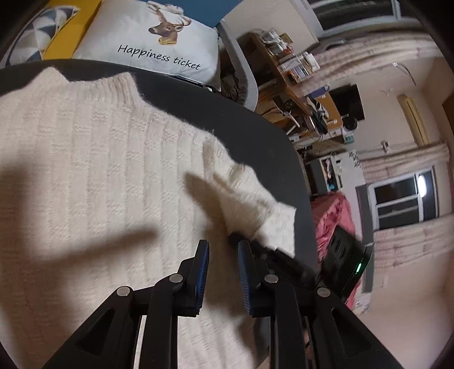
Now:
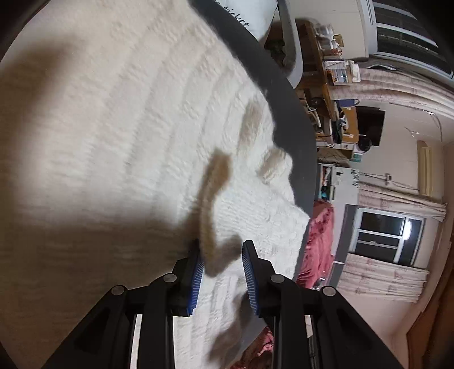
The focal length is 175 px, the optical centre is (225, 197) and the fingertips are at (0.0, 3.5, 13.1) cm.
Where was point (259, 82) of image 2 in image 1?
[206, 127]
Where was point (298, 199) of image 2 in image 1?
[277, 196]
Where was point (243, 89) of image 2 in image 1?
[195, 137]
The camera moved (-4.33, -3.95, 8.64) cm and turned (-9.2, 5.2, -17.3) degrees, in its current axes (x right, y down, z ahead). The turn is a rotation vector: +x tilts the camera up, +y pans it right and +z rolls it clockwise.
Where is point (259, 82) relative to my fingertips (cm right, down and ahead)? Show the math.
Match in image 1: (206, 127)
Lens distortion: too large to triangulate
Depth by eye: about 16.7 cm
Right of the camera: about 4.0 cm
Down from the camera: about -13.4 cm
From the fingertips = (right, down, depth) - fingertips = (4.0, -13.4, 16.7) - (0.0, 3.5, 13.1) = (4.0, -16.9, 3.6) cm
Between the fingers? no
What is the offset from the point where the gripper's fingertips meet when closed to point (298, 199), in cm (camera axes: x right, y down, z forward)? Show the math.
Match in image 1: (277, 196)
Lens distortion: too large to triangulate
Depth by eye: about 32.0 cm
Right of the camera: about 14.4 cm
Down from the camera: about 0.5 cm
From the fingertips = (right, down, depth) - fingertips = (14.4, 0.5, 32.0) - (0.0, 3.5, 13.1) = (14.4, -3.0, 18.9) cm
Between the fingers? no
